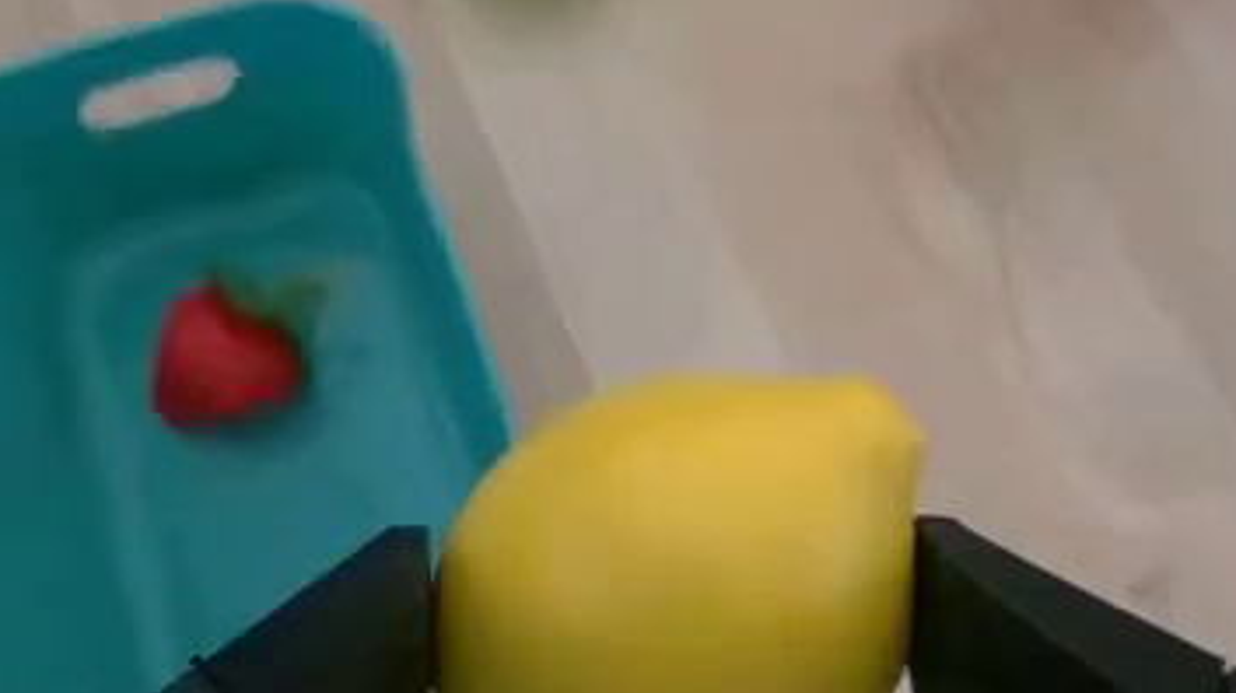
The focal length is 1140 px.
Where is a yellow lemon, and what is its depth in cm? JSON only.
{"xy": [674, 596], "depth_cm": 9.0}
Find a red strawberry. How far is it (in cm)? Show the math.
Pixel: (229, 355)
Edges: (200, 284), (238, 418)
Size in pixels = sqrt((238 - 200)**2 + (418 - 284)**2) = 139 px
Actual size ~ 3.0 cm
Depth = focal length * actual size / size in pixels = 1140 * 3.0 / 139 = 24.6 cm
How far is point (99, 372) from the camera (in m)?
0.269
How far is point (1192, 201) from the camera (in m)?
0.293
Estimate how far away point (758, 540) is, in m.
0.091
